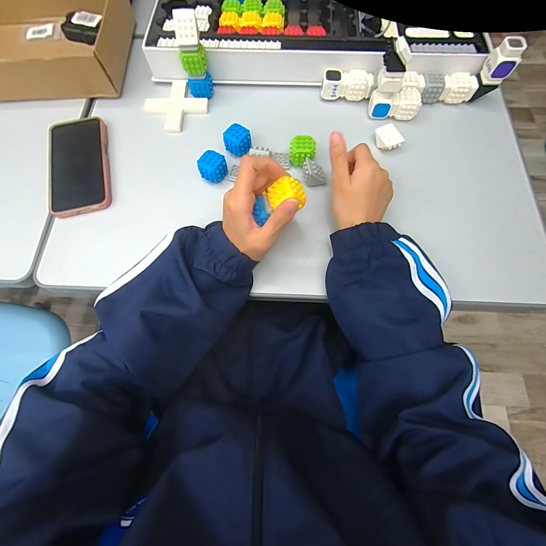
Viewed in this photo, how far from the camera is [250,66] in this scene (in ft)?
1.464

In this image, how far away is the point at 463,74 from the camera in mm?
423

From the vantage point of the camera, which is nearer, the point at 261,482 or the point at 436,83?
the point at 261,482

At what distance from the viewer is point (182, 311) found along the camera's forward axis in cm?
30.1

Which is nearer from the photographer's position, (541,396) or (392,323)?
(392,323)

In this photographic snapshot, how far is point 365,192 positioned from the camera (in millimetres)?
321

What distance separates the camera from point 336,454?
0.865 feet

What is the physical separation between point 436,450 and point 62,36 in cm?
84.0

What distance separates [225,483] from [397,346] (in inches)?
8.09

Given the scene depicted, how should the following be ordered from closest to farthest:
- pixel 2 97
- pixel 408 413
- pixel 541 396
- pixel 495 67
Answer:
1. pixel 408 413
2. pixel 495 67
3. pixel 2 97
4. pixel 541 396

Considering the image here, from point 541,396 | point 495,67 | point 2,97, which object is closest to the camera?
point 495,67

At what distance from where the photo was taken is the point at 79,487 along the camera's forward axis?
230 mm

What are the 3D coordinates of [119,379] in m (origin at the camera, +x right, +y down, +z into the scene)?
(-0.163, 0.113, 0.288)

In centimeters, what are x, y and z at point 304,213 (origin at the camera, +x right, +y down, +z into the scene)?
(4.5, -8.6, 39.1)

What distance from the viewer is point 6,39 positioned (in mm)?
509

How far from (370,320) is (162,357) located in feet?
0.791

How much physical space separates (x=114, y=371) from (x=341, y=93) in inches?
19.95

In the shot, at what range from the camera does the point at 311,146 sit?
38.6 centimetres

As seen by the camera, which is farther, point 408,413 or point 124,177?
point 124,177

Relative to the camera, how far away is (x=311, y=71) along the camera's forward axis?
1.451 ft

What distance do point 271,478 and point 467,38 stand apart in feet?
2.143

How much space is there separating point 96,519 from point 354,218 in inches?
14.36

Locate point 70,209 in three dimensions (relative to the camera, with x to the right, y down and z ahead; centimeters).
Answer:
(-29.2, -9.2, 39.2)
